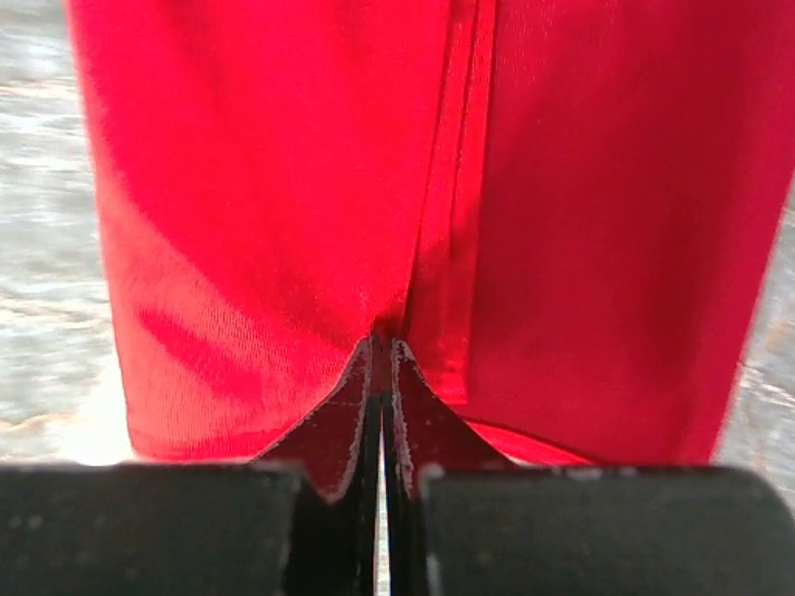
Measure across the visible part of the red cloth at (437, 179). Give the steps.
Physical size ≈ 15.8 cm
Endpoints: (96, 179), (789, 179)
Apparent size = 789 - 96 = 693 px
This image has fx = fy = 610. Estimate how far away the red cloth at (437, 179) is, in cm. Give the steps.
Depth = focal length * physical size / apparent size = 610 * 15.8 / 693 = 13.9 cm
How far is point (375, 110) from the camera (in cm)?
13.3
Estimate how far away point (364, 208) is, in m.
0.141
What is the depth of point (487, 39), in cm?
12.3
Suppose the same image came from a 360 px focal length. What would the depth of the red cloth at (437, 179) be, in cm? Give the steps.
Depth = focal length * physical size / apparent size = 360 * 15.8 / 693 = 8.2 cm
